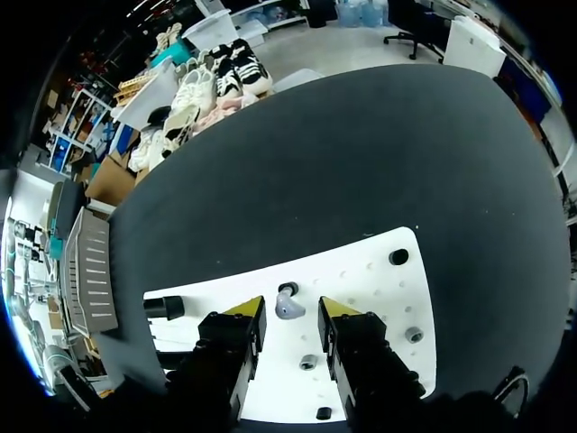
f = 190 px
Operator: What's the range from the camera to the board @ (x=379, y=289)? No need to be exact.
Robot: The camera sees the board @ (x=379, y=289) at a depth of 0.12 m.
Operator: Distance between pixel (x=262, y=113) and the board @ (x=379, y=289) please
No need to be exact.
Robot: The actual distance between pixel (x=262, y=113) and the board @ (x=379, y=289) is close to 0.21 m.
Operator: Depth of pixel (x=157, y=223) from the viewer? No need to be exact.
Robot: Measured from the camera, pixel (x=157, y=223) is 0.20 m away.
